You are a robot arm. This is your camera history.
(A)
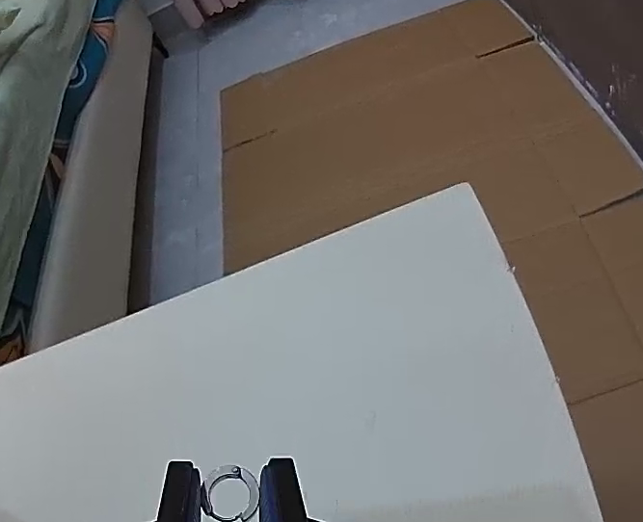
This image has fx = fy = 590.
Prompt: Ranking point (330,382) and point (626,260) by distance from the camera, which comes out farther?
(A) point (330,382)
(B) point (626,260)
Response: B

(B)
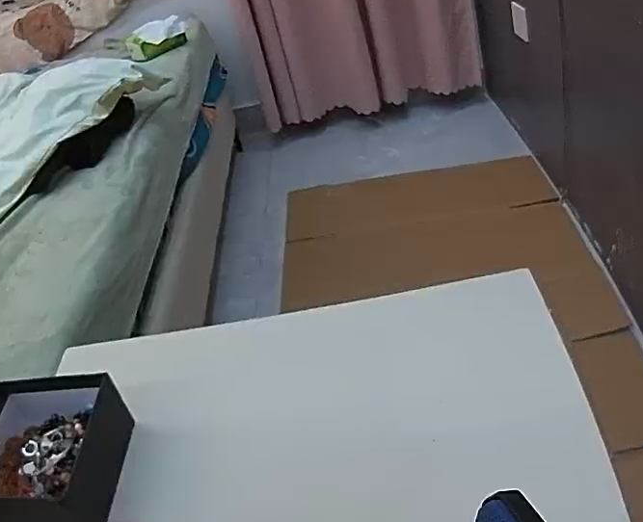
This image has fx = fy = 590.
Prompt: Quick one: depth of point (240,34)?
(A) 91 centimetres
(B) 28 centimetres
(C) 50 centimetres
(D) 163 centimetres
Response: D

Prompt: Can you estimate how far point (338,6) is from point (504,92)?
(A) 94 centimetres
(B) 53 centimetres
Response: B

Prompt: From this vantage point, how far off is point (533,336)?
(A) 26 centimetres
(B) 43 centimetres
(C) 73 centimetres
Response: B

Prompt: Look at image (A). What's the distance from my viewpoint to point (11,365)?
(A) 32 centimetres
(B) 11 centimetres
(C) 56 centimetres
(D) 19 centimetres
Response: A

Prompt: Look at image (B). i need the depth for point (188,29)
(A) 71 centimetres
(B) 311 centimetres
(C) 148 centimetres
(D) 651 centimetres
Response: C

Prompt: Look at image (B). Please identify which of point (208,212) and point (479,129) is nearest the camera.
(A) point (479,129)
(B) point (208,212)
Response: B

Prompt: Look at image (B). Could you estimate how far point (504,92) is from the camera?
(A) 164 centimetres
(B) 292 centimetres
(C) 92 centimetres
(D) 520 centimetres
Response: A

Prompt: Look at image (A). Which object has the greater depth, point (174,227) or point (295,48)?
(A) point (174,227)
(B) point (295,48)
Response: B

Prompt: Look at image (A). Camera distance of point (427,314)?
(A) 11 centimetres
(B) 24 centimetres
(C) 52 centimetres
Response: B

